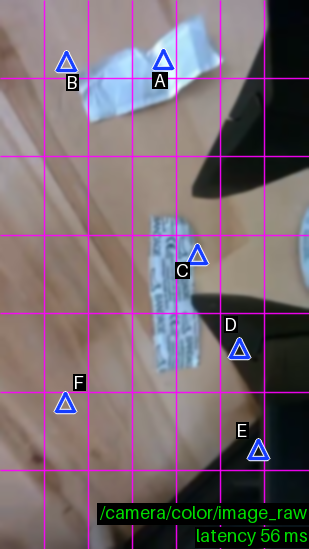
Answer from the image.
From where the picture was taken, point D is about seven centimetres away.
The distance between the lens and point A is fifteen centimetres.
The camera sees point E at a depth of sixteen centimetres.
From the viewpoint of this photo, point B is fourteen centimetres away.
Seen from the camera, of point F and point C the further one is point C.
